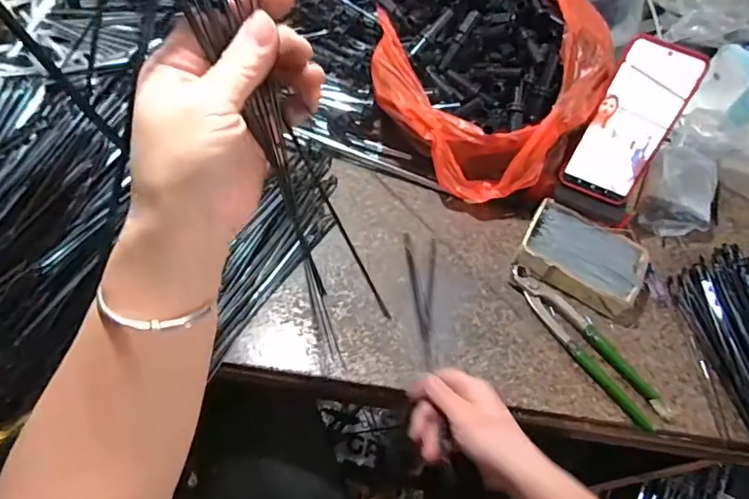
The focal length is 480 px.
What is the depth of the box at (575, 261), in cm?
53.9
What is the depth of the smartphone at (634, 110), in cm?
50.4
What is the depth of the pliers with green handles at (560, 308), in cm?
49.6
